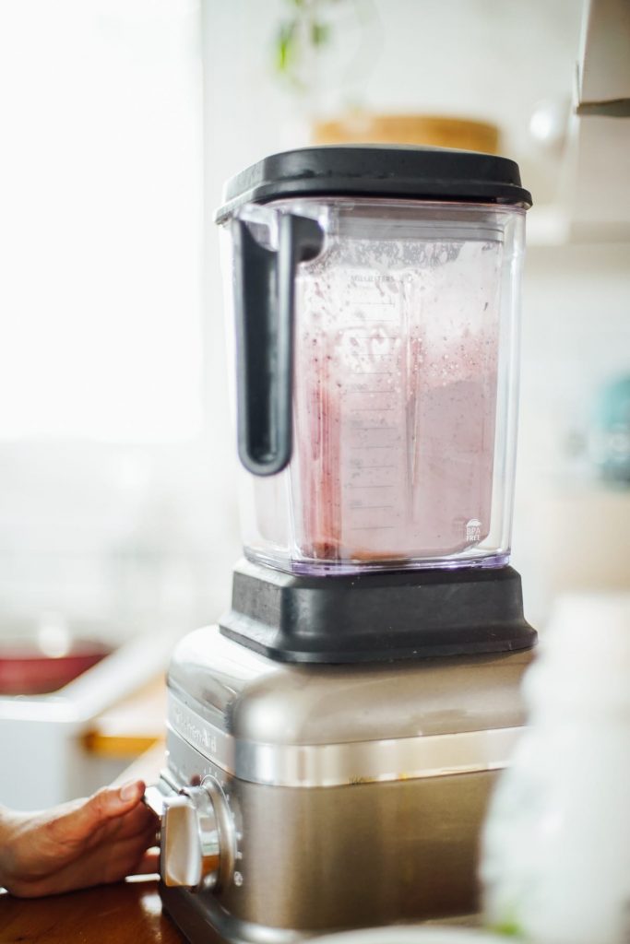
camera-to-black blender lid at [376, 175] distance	35 inches
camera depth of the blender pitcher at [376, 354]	37 inches
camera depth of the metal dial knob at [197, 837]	35 inches
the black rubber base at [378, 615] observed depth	36 inches
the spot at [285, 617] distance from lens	36 inches
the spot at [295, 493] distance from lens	38 inches
